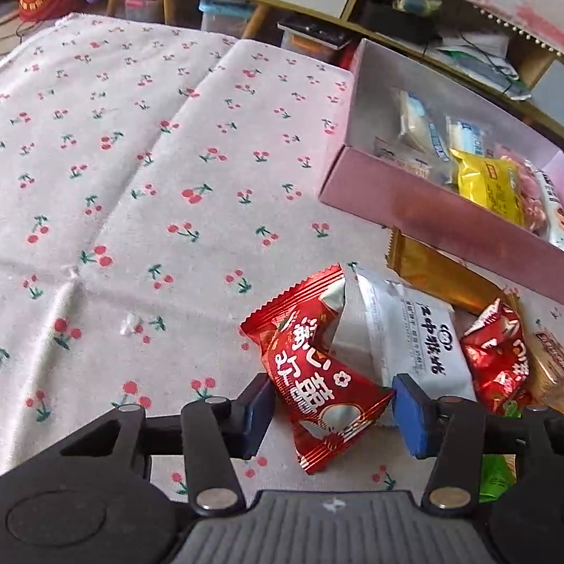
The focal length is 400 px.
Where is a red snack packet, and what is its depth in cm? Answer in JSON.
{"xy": [331, 403], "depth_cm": 14.3}
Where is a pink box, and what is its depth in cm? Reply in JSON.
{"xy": [363, 185], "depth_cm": 22.0}
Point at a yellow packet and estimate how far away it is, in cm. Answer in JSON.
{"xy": [487, 183], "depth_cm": 25.9}
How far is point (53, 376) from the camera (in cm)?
13.1
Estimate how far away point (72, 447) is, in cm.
6.8
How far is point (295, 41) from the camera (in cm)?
89.2
